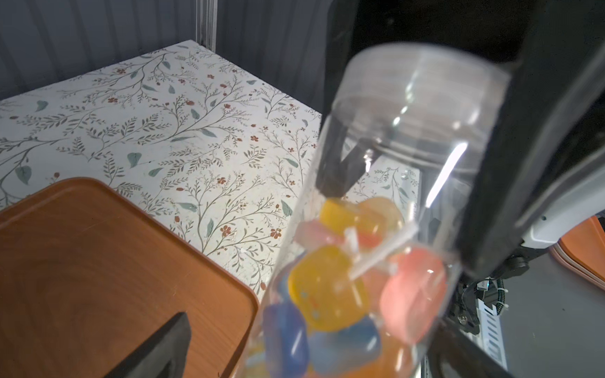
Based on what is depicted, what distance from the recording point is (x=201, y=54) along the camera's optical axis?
60.6cm

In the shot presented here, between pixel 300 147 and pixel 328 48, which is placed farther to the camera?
pixel 300 147

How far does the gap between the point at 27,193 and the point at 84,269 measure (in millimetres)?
129

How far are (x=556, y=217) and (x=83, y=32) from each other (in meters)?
0.771

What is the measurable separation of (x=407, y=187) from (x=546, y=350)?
0.598 m

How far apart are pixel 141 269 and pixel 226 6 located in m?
0.634

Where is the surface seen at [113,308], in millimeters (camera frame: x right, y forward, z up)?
(-200, 250, -119)

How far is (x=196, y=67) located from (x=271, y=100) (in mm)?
190

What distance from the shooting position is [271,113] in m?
0.552

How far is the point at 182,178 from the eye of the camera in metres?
0.375

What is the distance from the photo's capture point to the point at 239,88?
0.572 meters

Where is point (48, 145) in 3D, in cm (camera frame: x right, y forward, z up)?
(-35.9, 33.5, 5.8)

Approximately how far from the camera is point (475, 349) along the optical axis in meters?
0.071

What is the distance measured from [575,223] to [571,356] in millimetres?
317

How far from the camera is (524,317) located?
1.436ft

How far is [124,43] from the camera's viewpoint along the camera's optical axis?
488 millimetres

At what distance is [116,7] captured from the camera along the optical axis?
1.458 feet

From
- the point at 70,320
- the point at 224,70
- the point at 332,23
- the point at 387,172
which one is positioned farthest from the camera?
the point at 224,70

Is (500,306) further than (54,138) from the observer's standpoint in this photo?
Yes

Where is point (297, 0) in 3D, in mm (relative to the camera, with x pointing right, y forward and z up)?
(-12, 546, 412)

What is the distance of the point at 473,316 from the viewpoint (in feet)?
1.288

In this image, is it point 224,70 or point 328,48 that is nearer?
point 328,48

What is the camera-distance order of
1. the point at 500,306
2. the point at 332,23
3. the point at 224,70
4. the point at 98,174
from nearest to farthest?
the point at 332,23, the point at 98,174, the point at 500,306, the point at 224,70
